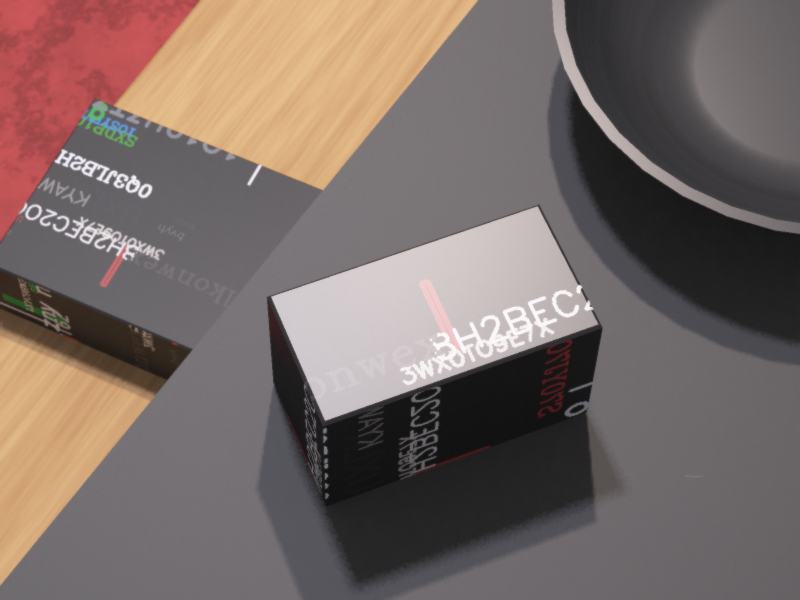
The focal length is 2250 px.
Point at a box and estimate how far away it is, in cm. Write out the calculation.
Pixel: (433, 353)
Edge pixels: (283, 406), (586, 296)
Apparent size = sqrt((586 - 283)^2 + (406 - 296)^2) = 322 px
Physical size ≈ 7.7 cm
Distance from the camera = focal length * physical size / apparent size = 2250 * 7.7 / 322 = 53.8 cm
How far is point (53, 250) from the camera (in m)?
0.913
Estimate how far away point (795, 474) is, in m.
0.526
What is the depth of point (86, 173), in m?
0.932
